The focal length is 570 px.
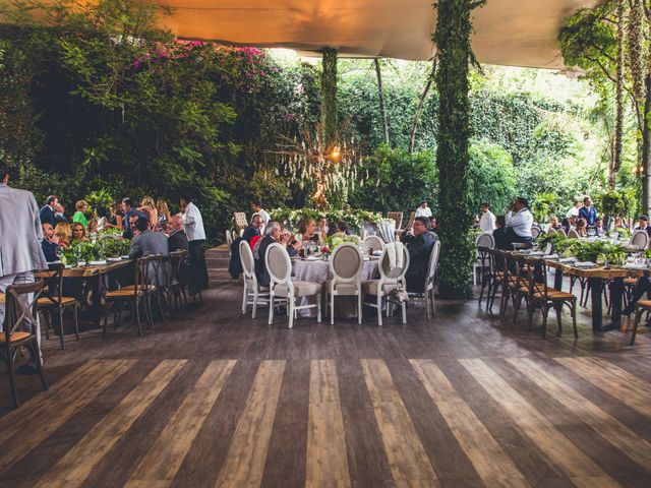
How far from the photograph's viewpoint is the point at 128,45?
12016 millimetres

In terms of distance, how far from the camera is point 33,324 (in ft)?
15.0

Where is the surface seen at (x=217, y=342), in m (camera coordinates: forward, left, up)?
(6.20, 1.17, -1.06)

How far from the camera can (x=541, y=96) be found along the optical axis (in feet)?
65.4

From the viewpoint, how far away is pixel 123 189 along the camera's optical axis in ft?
43.0

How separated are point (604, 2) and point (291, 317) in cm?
831

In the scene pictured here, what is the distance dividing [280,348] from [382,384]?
5.18 feet

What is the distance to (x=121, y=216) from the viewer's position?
36.7 feet

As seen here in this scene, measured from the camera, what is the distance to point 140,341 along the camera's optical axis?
20.7 feet

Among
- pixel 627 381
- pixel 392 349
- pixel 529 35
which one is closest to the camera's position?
pixel 627 381

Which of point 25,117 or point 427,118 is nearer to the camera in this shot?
point 25,117

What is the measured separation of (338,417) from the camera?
3908mm

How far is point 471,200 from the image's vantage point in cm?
861

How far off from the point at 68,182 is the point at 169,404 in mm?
9791

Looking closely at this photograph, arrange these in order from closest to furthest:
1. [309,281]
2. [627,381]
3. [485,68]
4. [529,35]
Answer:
[627,381], [309,281], [529,35], [485,68]

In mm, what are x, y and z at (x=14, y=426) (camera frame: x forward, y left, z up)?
(3818, 2070, -1216)

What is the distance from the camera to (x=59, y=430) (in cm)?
374

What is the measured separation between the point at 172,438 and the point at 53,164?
11171 millimetres

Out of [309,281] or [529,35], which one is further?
[529,35]

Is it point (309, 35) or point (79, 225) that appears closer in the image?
point (79, 225)

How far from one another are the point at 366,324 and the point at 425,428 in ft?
11.0

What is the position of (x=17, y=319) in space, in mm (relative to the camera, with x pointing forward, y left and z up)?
(4719, 2533, -624)

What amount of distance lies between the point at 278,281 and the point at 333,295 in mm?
698
